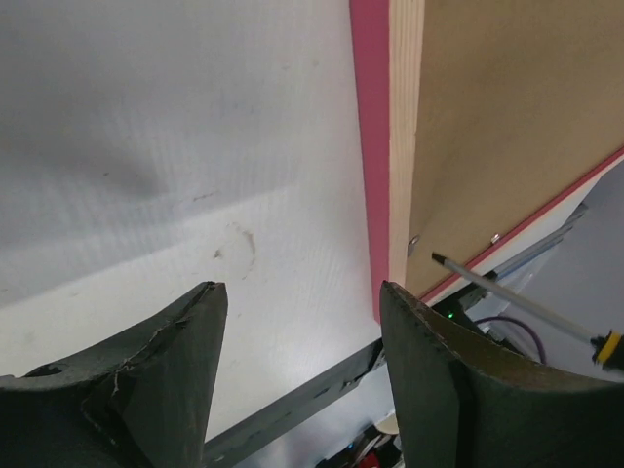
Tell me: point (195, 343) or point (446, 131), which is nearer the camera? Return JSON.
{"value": "point (195, 343)"}
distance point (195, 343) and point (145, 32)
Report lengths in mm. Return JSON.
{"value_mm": 83}
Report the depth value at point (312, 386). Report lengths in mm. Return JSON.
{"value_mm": 423}
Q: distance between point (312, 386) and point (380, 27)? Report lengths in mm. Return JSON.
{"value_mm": 363}
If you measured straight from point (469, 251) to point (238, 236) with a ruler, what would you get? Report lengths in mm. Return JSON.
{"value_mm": 249}
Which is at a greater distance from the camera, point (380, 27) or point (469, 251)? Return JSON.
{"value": "point (469, 251)"}
